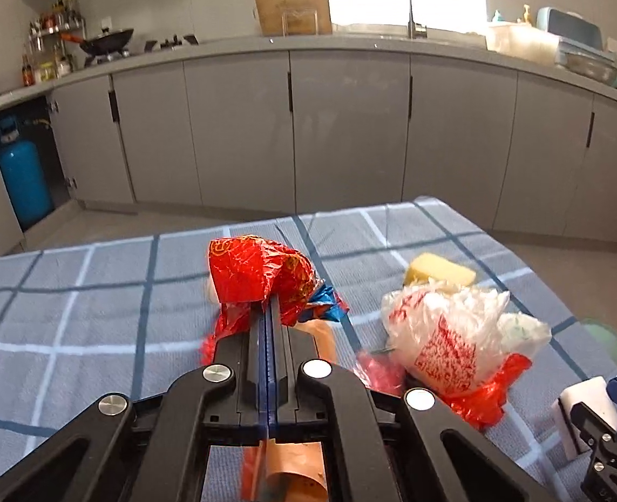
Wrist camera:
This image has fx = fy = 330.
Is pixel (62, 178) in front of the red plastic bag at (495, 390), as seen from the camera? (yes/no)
no
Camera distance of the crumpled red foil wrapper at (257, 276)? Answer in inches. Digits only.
4.4
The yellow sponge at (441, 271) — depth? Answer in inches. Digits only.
12.7
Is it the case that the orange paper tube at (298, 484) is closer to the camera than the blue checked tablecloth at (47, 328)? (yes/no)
yes
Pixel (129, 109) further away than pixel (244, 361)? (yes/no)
yes
